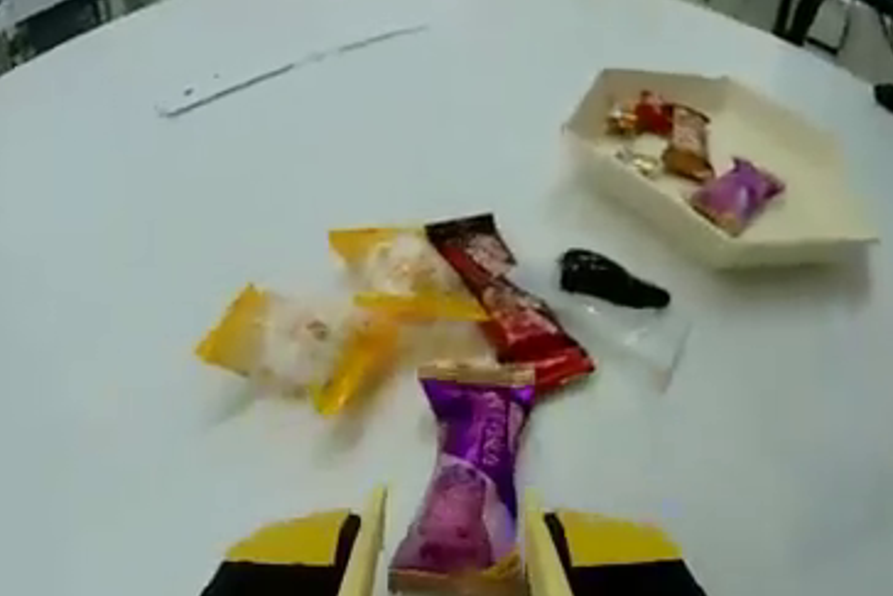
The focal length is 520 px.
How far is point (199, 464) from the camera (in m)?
0.169
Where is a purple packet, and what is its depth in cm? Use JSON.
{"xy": [459, 553], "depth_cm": 13.4}
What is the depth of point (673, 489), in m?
0.162
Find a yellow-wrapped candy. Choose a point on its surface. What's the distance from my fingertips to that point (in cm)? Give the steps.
Where the fingertips would meet: pixel (434, 494), depth ~ 12.4 cm
Yellow-wrapped candy: pixel (327, 351), depth ~ 18.1 cm
Ahead = object depth - fingertip depth = 18.1 - 12.4 = 5.7 cm
Right of the fingertips ~ -3.9 cm
Down from the fingertips ~ -3.0 cm
Total distance = sqrt(ahead**2 + right**2 + down**2) = sqrt(5.7**2 + (-3.9)**2 + (-3.0)**2) = 7.5 cm
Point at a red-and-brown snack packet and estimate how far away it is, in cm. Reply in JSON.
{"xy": [523, 332], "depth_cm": 19.7}
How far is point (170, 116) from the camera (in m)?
0.374
